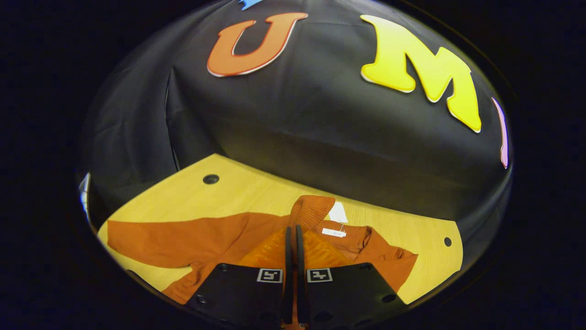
The range from the camera to pixel (199, 237) is 9.1 in.
The distance separating pixel (373, 110) and the table near (256, 192) is roughly 14.8 in.
The camera sees the white tag near (338, 213) at a depth of 14.3 in.
Of pixel (317, 141) and the table near (256, 192), the one nearer the lens is pixel (317, 141).
In this photo, of the garment near (215, 238) and pixel (378, 219), the more distant one is pixel (378, 219).
The real-world distance between the garment near (215, 238) and the white tag near (338, 213) is approximately 12.1 in.
